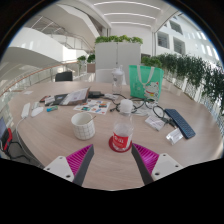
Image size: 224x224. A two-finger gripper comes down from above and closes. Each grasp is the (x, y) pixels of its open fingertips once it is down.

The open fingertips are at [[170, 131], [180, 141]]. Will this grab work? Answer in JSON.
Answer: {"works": true}

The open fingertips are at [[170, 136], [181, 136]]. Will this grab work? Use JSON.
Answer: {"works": false, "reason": "finger_hits_object"}

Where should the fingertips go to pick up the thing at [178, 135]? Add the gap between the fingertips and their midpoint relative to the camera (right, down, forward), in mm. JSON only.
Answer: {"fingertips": [[171, 131], [179, 142]], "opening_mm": 80, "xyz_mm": [302, 121, 325]}

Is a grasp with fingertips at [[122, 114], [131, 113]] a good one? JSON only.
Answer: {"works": false, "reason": "too_narrow"}

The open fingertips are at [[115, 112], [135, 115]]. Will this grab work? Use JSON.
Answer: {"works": true}

